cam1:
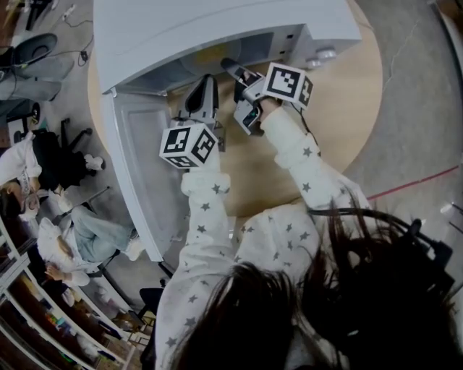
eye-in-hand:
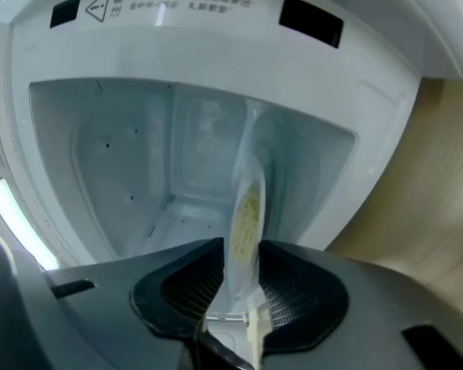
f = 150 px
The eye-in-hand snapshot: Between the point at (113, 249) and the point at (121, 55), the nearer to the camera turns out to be the point at (121, 55).
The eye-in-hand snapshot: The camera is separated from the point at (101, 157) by 5.8 inches.
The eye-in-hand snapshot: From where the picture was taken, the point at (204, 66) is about 1.6 inches away.
